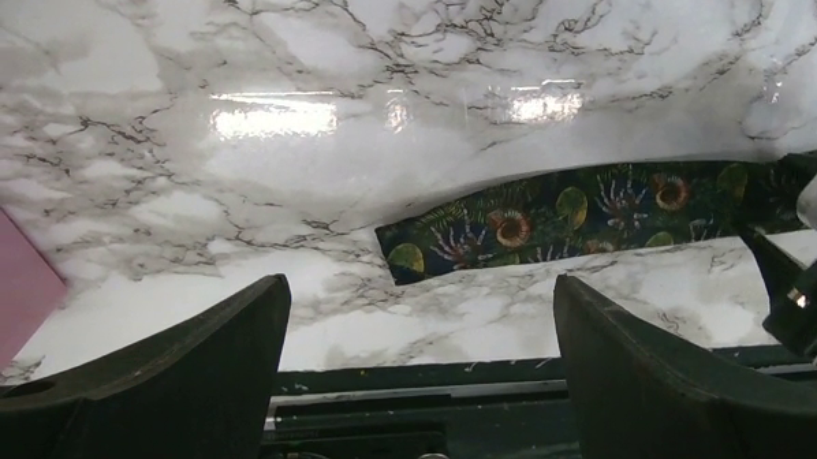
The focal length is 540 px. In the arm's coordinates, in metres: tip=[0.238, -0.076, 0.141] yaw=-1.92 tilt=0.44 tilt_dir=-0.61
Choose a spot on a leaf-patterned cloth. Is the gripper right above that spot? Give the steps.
Leaf-patterned cloth: at (618, 206)
Going straight down, the gripper lands at: (397, 143)
Gap right in the image ~ 0.116 m
Gap up in the image ~ -0.038 m
Image right, in the arm's axes = (cos(yaw), sin(yaw)) = (cos(-1.92), sin(-1.92)) = (-0.342, -0.940)
Image up, in the arm's axes = (-sin(yaw), cos(yaw)) = (0.940, -0.342)
Move = gap right * image right + gap up * image up = 0.116 * (-0.342, -0.940) + (-0.038) * (0.940, -0.342) = (-0.075, -0.096) m
New position = tip + move = (0.238, -0.076) + (-0.075, -0.096) = (0.163, -0.172) m
Distance to move = sqrt((-0.075)**2 + (-0.096)**2) = 0.122 m
Lined up (within 0.02 m)? 0.122 >= 0.02, so no
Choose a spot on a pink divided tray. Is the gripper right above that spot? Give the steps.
Pink divided tray: at (32, 287)
Going straight down, the gripper lands at: (397, 143)
Gap right in the image ~ -0.184 m
Gap up in the image ~ -0.061 m
Image right, in the arm's axes = (cos(yaw), sin(yaw)) = (cos(-1.92), sin(-1.92)) = (-0.342, -0.940)
Image up, in the arm's axes = (-sin(yaw), cos(yaw)) = (0.940, -0.342)
Move = gap right * image right + gap up * image up = -0.184 * (-0.342, -0.940) + (-0.061) * (0.940, -0.342) = (0.006, 0.194) m
New position = tip + move = (0.238, -0.076) + (0.006, 0.194) = (0.244, 0.118) m
Distance to move = sqrt(0.006**2 + 0.194**2) = 0.194 m
Lined up (within 0.02 m)? 0.194 >= 0.02, so no
